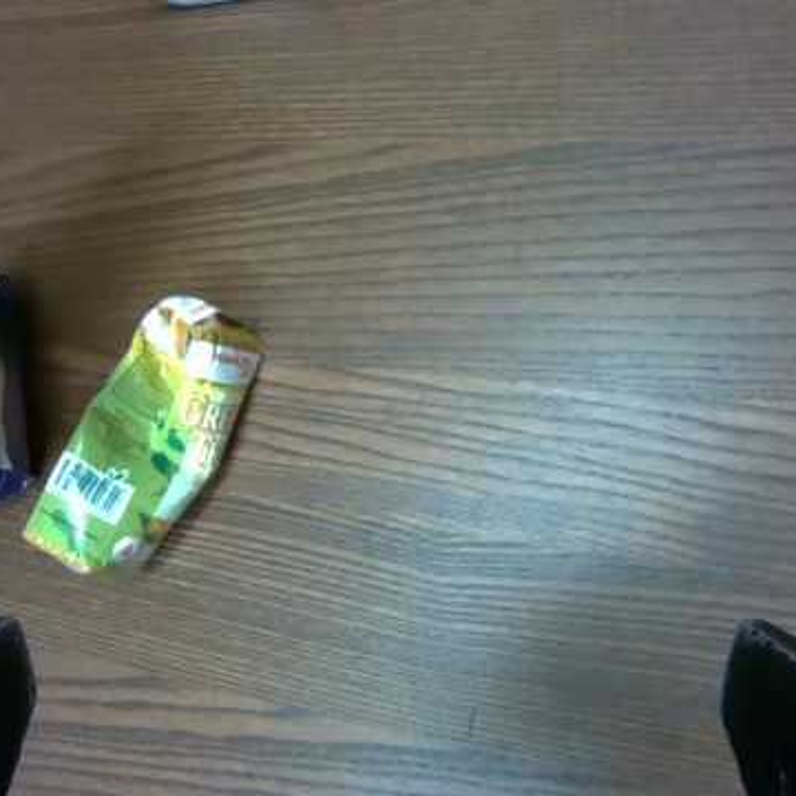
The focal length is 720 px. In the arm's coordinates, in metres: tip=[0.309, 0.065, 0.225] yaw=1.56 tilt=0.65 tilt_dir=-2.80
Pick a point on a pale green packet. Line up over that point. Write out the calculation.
Pale green packet: at (142, 456)
Spot straight below the gripper: (507, 564)
Offset right in the image ≈ -0.165 m
Offset up in the image ≈ 0.047 m
Image right, in the arm's axes = (cos(yaw), sin(yaw)) = (cos(1.56), sin(1.56)) = (0.011, 1.000)
Image up, in the arm's axes = (-sin(yaw), cos(yaw)) = (-1.000, 0.011)
Move = offset right * image right + offset up * image up = -0.165 * (0.011, 1.000) + 0.047 * (-1.000, 0.011) = (-0.049, -0.164) m
Target = tip + move = (0.309, 0.065) + (-0.049, -0.164) = (0.260, -0.099) m
Length of the move = sqrt((-0.049)^2 + (-0.164)^2) = 0.171 m
Already lined up (within 0.02 m)? 0.171 >= 0.02, so no
